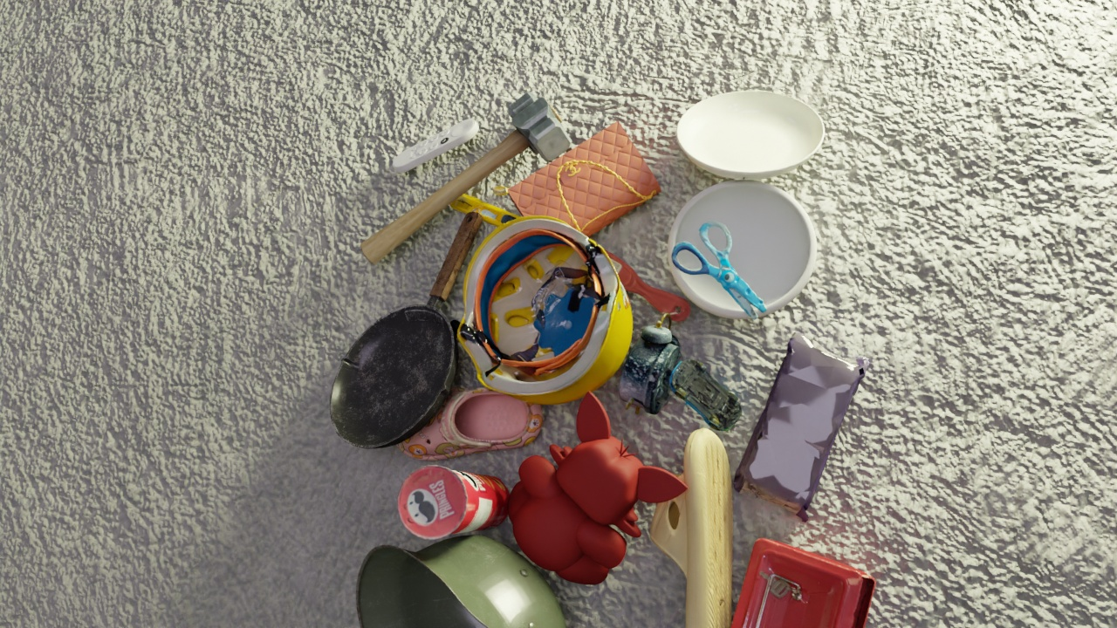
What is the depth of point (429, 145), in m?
1.121
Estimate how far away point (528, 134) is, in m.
1.060
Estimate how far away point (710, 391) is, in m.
0.951
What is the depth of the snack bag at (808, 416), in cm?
94.0
